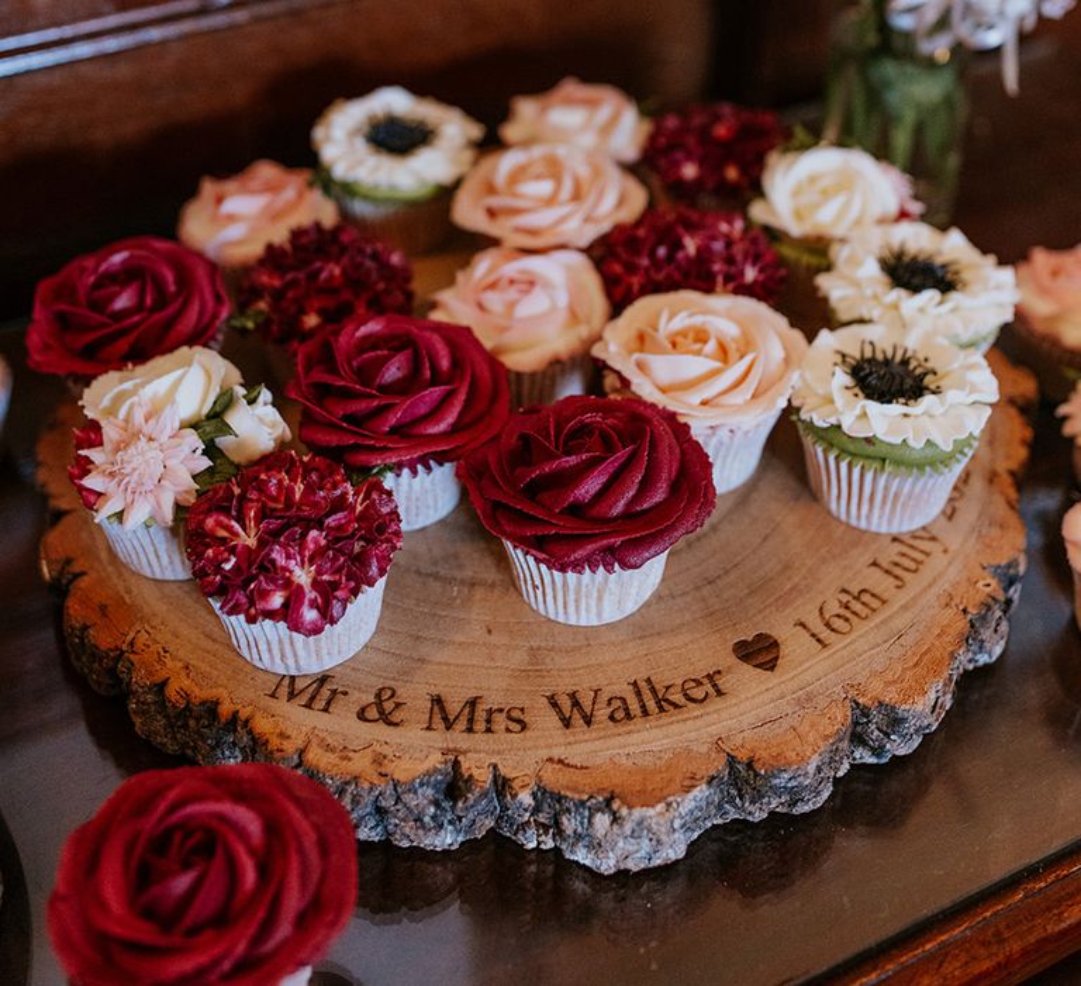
Query: What's the actual width across the cream rose cupcake at pixel x=708, y=371? Give it in m.
Result: 0.065 m
Query: How much is the width of the cupcake at pixel x=589, y=503? Give it in m.
Result: 0.070 m
